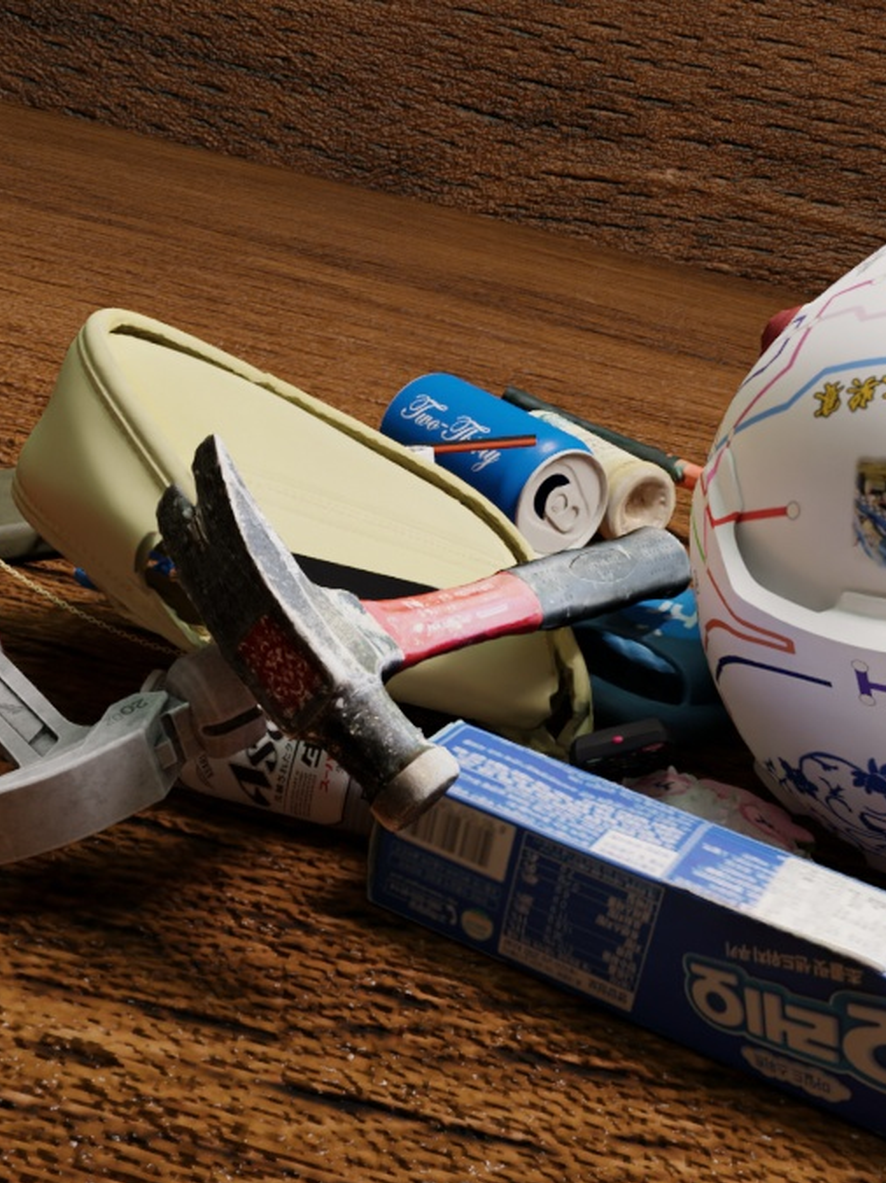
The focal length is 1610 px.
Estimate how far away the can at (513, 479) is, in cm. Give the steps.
Edge pixels: (406, 384), (597, 532)
Real size across the line of sight ≈ 14.7 cm
Size in the image = √((597 - 406)² + (532 - 384)²) = 242 px
Distance = focal length × real size / size in the image = 1610 × 14.7 / 242 = 97.8 cm
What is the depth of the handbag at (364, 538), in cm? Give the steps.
Edge pixels: (24, 443), (590, 728)
Real size across the line of sight ≈ 26.2 cm
Size in the image = √((590 - 24)² + (728 - 443)²) = 634 px
Distance = focal length × real size / size in the image = 1610 × 26.2 / 634 = 66.5 cm
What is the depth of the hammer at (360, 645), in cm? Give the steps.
Edge pixels: (372, 811), (680, 543)
Real size across the line of sight ≈ 15.7 cm
Size in the image = √((680 - 372)² + (811 - 543)²) = 408 px
Distance = focal length × real size / size in the image = 1610 × 15.7 / 408 = 62.0 cm
